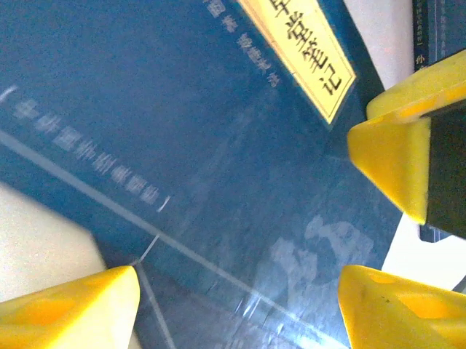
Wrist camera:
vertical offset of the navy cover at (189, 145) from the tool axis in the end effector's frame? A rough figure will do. About 4 cm up.
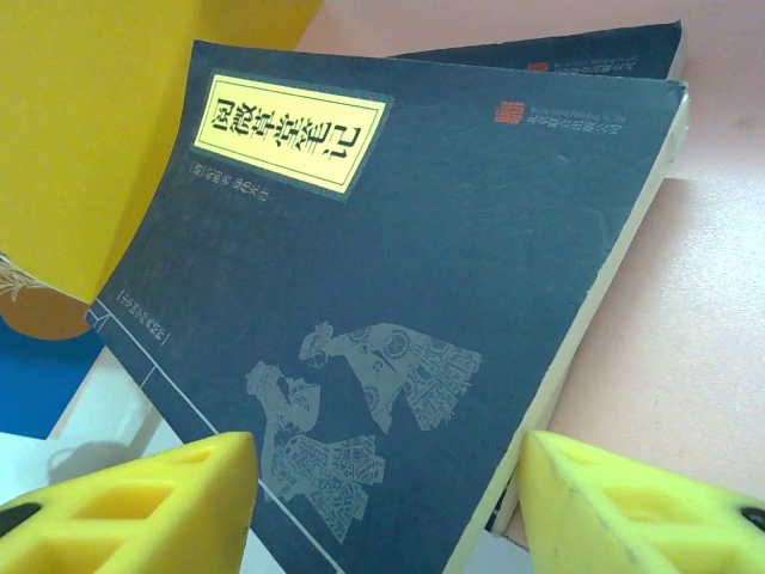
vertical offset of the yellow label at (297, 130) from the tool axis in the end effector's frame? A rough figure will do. About 5 cm up.
